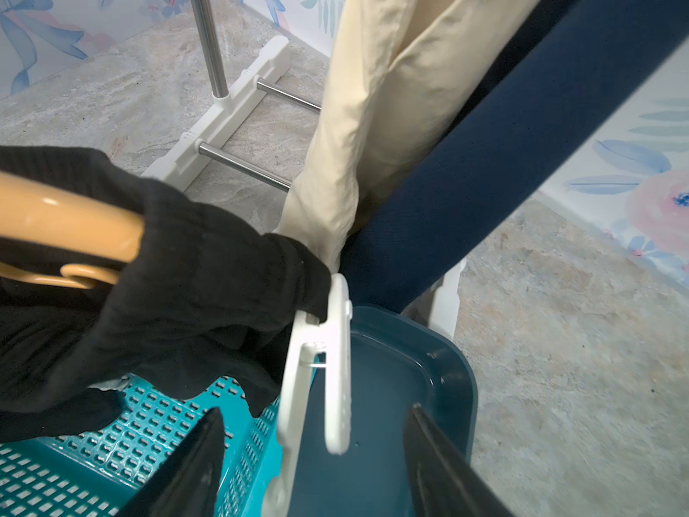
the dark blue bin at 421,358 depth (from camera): 0.356 metres
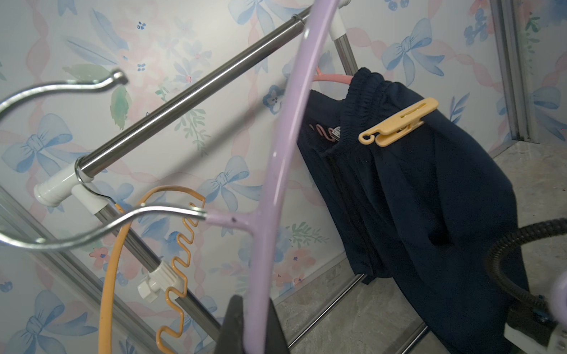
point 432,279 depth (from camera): 0.385 metres
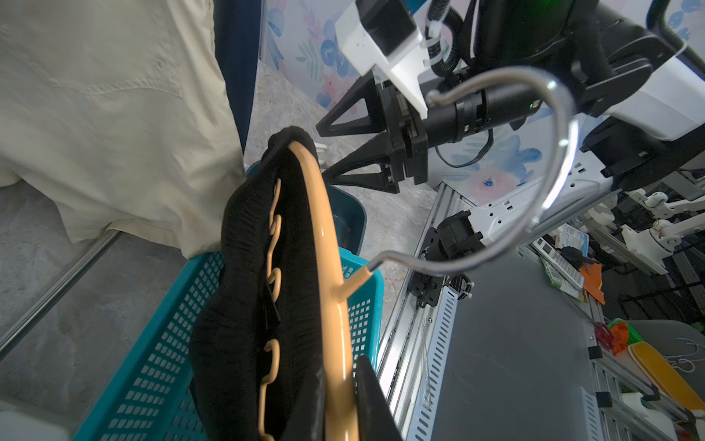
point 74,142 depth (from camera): 0.249 metres
